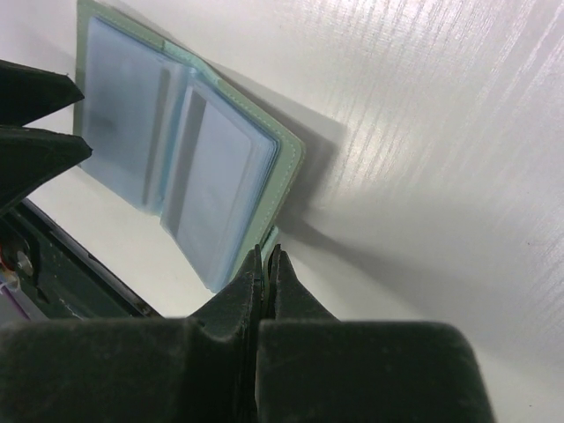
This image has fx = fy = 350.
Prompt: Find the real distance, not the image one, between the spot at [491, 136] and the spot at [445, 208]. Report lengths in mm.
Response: About 30 mm.

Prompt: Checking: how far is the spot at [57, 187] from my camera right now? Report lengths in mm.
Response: About 292 mm.

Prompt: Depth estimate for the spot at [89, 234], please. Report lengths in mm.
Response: About 289 mm.

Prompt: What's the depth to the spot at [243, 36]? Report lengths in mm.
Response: About 152 mm.

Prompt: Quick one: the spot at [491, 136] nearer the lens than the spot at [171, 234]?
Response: Yep.

